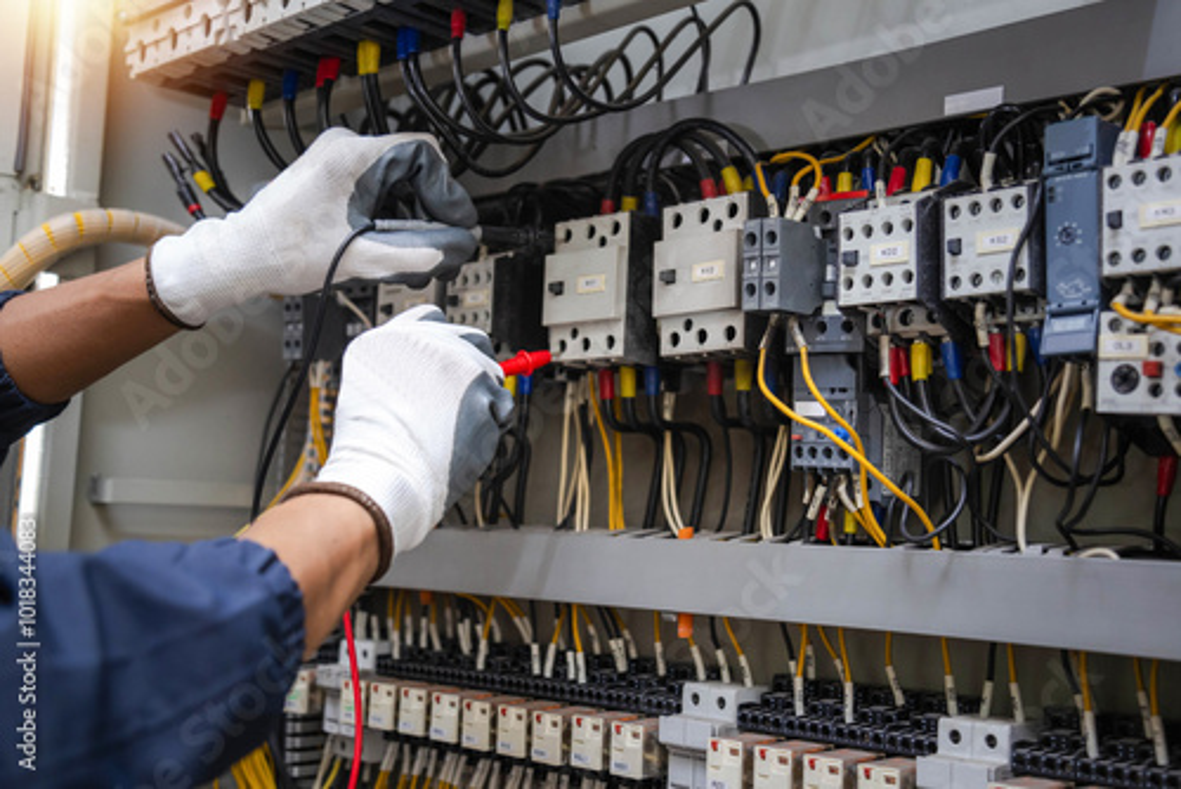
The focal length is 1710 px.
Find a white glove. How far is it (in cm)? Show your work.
Position in the image: (320, 227)
Opposite edges: (149, 282), (459, 185)
Span in pixels = sqrt((459 - 149)**2 + (282 - 185)**2) = 325 px
Real span ~ 19.0 cm
Distance = focal length * real span / span in pixels = 1710 * 19.0 / 325 = 100.0 cm
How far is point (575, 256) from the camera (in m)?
1.16
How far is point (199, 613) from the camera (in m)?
0.68
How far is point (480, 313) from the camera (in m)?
1.21
